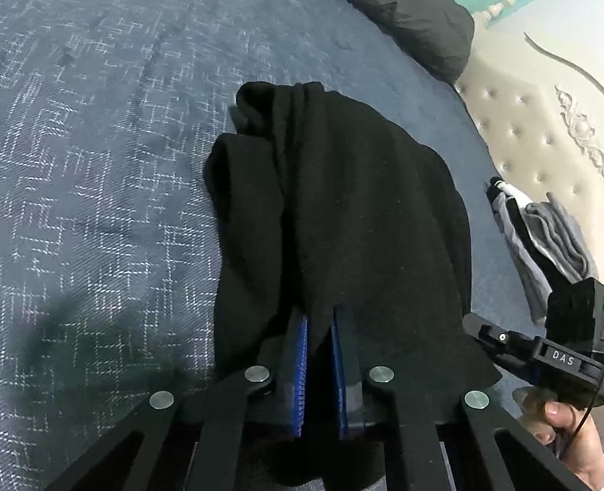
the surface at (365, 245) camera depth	6 inches
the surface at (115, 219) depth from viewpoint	5 inches
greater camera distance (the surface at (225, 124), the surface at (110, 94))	the surface at (225, 124)
